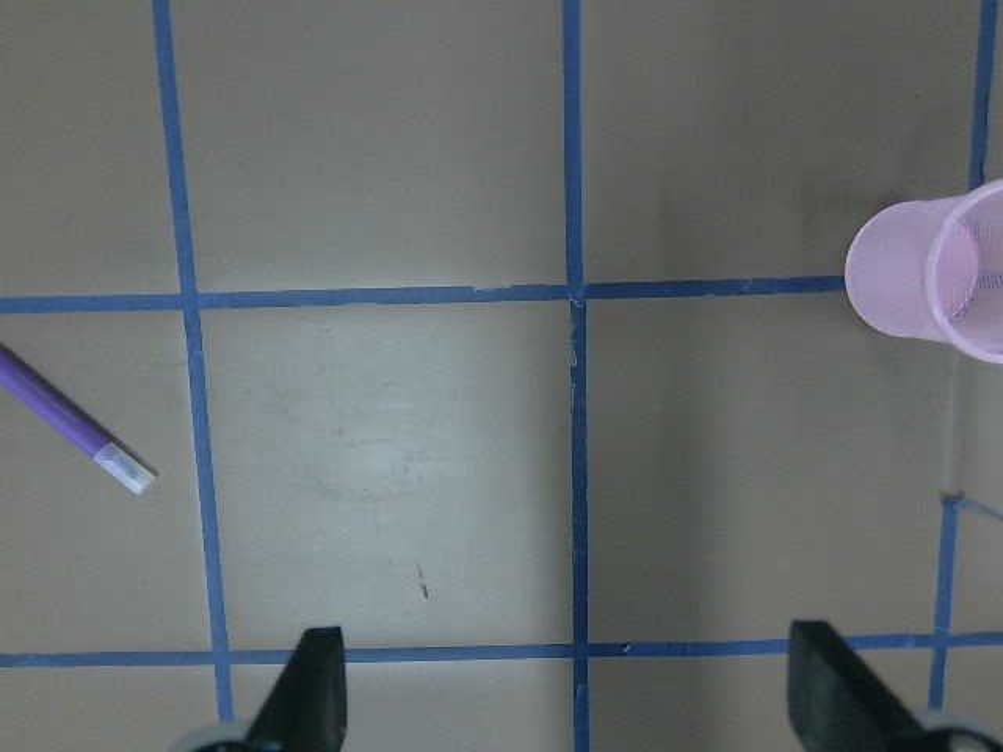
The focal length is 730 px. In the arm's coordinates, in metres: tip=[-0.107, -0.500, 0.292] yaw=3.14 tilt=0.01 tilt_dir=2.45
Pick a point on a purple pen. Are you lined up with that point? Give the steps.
Purple pen: at (71, 420)
Where the gripper would land: (525, 412)
Gap right in the image ~ -0.287 m
Gap up in the image ~ 0.003 m
Image right, in the arm's axes = (cos(yaw), sin(yaw)) = (cos(3.14), sin(3.14)) = (-1.000, 0.002)
Image up, in the arm's axes = (-sin(yaw), cos(yaw)) = (-0.002, -1.000)
Move = gap right * image right + gap up * image up = -0.287 * (-1.000, 0.002) + 0.003 * (-0.002, -1.000) = (0.287, -0.004) m
Goal = tip + move = (-0.107, -0.500) + (0.287, -0.004) = (0.180, -0.504) m
Length of the move = sqrt(0.287**2 + (-0.004)**2) = 0.287 m
Lined up (within 0.02 m)? 0.287 >= 0.02, so no
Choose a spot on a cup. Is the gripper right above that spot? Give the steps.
Cup: at (931, 265)
Where the gripper would land: (525, 412)
Gap right in the image ~ 0.193 m
Gap up in the image ~ 0.084 m
Image right, in the arm's axes = (cos(yaw), sin(yaw)) = (cos(3.14), sin(3.14)) = (-1.000, 0.002)
Image up, in the arm's axes = (-sin(yaw), cos(yaw)) = (-0.002, -1.000)
Move = gap right * image right + gap up * image up = 0.193 * (-1.000, 0.002) + 0.084 * (-0.002, -1.000) = (-0.193, -0.084) m
Goal = tip + move = (-0.107, -0.500) + (-0.193, -0.084) = (-0.300, -0.584) m
Length of the move = sqrt((-0.193)**2 + (-0.084)**2) = 0.210 m
Lined up (within 0.02 m)? 0.210 >= 0.02, so no
